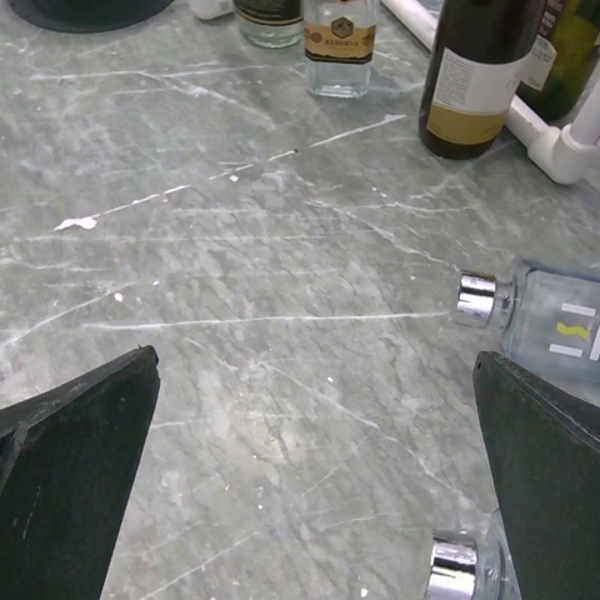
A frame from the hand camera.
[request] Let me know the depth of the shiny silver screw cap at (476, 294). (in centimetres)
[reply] I'd estimate 32.3 cm.
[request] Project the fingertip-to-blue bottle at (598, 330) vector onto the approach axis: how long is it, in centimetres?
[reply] Roughly 10.1 cm.
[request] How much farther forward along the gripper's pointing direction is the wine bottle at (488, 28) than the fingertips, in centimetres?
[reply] Looks like 31.1 cm.
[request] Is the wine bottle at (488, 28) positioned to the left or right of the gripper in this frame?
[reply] The wine bottle at (488, 28)? right.
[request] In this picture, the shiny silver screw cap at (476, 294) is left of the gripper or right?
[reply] right
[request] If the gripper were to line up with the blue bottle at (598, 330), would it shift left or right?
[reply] I'm going with right.
